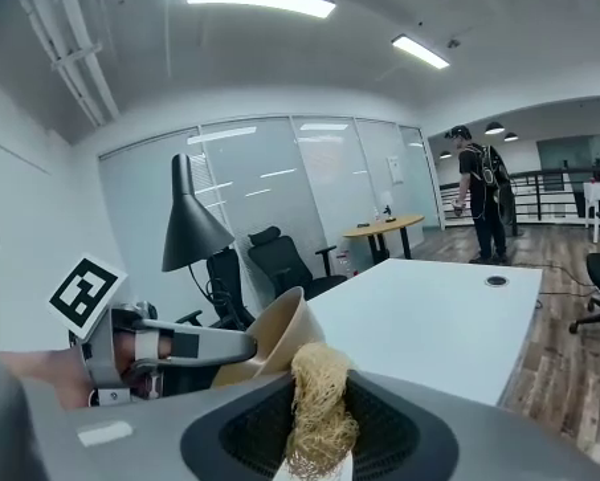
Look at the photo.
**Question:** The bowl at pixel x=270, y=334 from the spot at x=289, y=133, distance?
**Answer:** It's about 2.60 meters.

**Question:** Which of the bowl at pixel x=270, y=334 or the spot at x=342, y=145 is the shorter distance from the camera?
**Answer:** The bowl at pixel x=270, y=334 is nearer.

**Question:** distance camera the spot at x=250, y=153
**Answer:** 2.17 meters from the camera.

